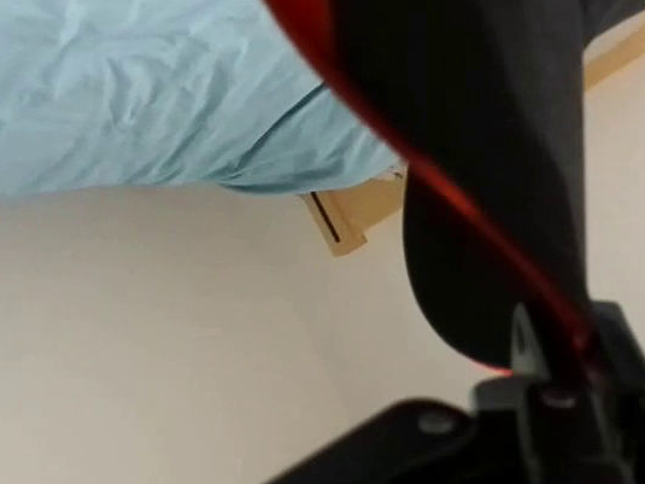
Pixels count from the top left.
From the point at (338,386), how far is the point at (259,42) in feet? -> Close to 3.4 ft.
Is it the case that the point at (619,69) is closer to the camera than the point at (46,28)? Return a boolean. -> False
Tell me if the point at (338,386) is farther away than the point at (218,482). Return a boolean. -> True
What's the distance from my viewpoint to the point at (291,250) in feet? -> The camera is 6.6 ft from the point at (291,250).
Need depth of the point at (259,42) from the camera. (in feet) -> It's about 3.8 ft away.
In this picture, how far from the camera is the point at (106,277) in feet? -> Roughly 5.8 ft from the viewpoint.
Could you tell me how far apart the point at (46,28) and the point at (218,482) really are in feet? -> roughly 3.4 ft
